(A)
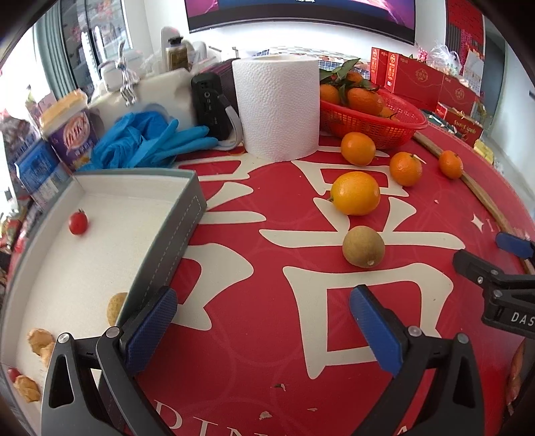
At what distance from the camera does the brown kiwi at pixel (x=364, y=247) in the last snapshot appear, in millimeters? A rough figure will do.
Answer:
109
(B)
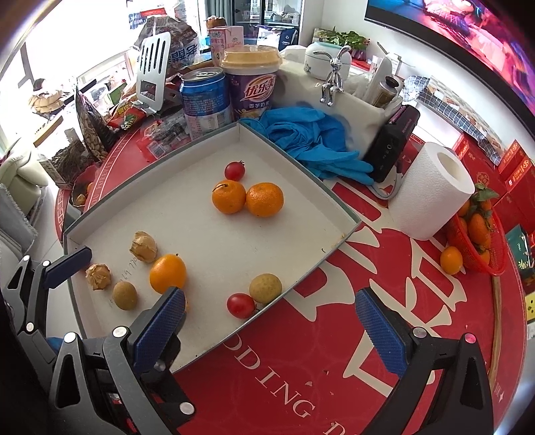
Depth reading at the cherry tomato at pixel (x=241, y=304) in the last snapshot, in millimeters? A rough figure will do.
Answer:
158
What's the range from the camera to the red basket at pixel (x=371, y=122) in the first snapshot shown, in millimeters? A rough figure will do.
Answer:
160
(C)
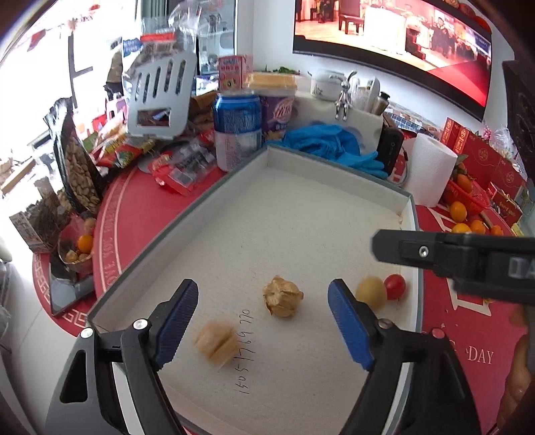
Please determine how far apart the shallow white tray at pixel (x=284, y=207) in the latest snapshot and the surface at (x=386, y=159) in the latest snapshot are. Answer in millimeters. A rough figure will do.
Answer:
209
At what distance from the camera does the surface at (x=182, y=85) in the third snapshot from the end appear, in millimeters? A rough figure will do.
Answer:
171
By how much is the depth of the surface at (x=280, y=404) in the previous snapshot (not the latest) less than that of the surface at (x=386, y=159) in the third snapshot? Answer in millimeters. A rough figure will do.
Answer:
149
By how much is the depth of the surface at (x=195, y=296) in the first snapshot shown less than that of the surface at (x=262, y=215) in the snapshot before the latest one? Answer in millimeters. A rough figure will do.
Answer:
84
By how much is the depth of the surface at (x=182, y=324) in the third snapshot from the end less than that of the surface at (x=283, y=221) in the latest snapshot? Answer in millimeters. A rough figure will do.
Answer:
104
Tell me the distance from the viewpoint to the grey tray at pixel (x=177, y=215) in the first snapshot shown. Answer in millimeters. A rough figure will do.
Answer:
120
